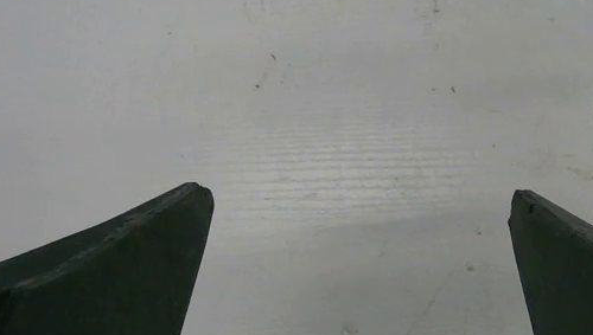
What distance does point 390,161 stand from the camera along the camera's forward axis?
27.8 centimetres

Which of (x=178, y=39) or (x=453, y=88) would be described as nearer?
(x=453, y=88)

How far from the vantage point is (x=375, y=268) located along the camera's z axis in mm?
274

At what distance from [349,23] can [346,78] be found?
33 millimetres

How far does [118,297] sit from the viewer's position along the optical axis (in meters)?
0.10

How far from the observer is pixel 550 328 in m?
0.11

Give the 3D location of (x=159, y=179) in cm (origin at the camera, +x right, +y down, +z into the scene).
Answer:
(-7.3, 0.6, 29.5)

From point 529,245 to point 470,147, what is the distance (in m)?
0.16

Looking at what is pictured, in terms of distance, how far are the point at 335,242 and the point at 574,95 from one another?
0.16 metres

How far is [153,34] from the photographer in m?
0.30

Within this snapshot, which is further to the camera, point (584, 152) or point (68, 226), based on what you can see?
point (68, 226)

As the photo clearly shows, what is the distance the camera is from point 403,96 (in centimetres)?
28.1

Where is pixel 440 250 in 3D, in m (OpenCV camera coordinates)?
(0.078, 0.045, 0.270)

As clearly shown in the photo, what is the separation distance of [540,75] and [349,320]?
171mm

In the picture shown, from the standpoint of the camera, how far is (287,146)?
0.29 meters

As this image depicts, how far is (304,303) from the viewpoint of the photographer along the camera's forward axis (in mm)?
278

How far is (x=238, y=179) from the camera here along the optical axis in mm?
289

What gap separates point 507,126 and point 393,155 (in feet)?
0.22

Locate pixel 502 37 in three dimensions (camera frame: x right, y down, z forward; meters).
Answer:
(0.117, -0.074, 0.276)

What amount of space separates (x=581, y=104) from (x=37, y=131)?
1.000 ft

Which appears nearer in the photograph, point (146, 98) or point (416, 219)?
point (416, 219)
